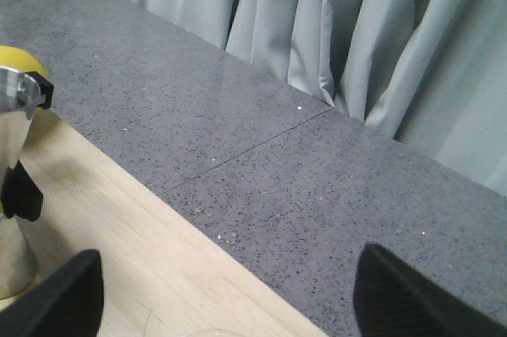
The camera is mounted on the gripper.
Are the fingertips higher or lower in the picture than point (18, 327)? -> higher
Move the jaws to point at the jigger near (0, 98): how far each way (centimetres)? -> 10.6 cm to the left, 3.1 cm up
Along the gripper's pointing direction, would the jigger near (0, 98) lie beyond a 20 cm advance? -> nope
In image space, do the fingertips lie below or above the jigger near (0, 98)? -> below
